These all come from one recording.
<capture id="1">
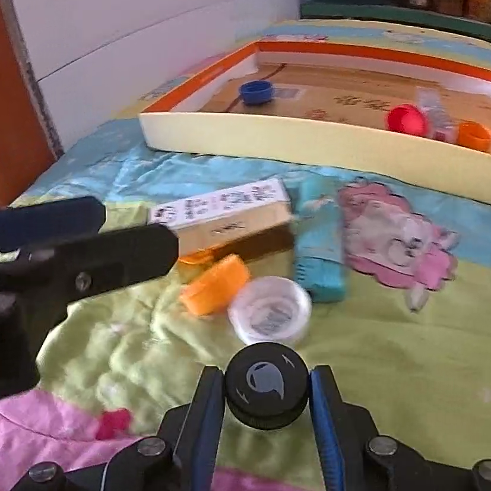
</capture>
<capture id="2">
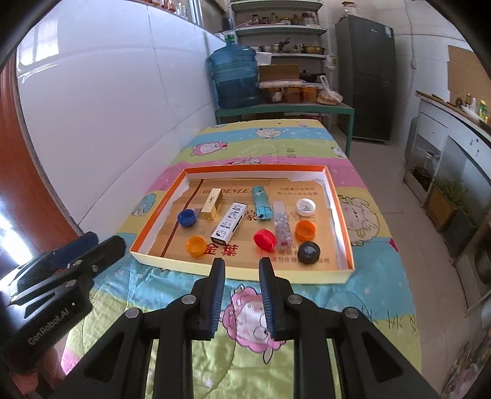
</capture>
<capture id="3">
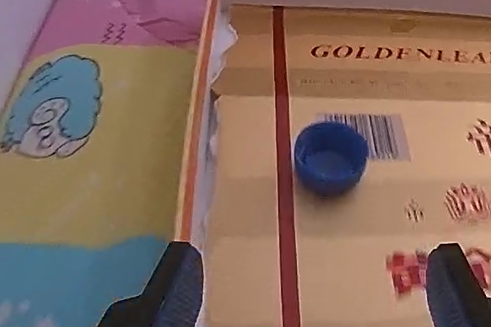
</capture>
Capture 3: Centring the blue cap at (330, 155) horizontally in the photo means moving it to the left.
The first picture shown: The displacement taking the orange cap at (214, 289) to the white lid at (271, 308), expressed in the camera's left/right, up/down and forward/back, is 23 mm to the right, 8 mm down and 2 mm back.
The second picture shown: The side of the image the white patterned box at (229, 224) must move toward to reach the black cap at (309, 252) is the right.
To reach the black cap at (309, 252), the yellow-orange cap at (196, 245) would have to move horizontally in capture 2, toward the right.
